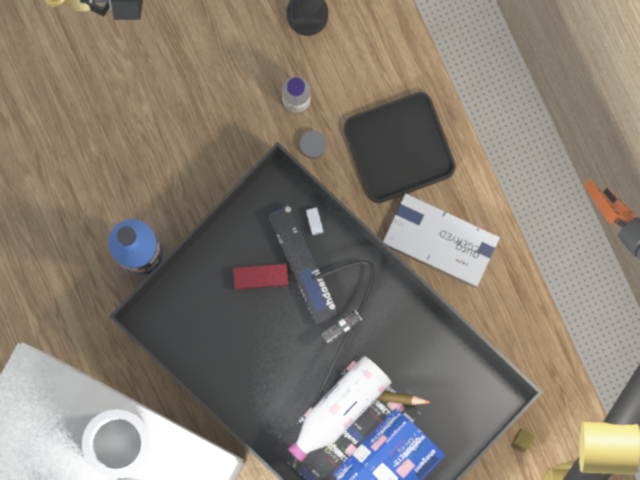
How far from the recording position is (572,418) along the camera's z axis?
162.00 inches

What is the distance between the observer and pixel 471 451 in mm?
4106

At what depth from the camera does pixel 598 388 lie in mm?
4967

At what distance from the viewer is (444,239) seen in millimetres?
4108

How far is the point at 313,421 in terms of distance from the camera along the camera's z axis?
13.003 ft

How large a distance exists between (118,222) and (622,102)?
2.900 feet

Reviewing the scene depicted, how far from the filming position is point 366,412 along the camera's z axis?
4103 mm

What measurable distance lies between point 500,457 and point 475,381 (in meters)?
0.134

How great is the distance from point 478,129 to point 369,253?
94.5 cm

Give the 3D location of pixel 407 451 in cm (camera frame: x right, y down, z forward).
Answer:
(14.4, 34.8, 402.6)

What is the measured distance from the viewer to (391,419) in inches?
159.46

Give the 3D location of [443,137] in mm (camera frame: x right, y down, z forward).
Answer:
(209, -173, 4139)

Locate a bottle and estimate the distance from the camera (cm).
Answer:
[135, 247], 390.4 cm

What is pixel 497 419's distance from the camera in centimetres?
411.1

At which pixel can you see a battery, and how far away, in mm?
[341, 326], 4047 mm

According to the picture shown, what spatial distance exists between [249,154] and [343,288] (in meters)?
0.279
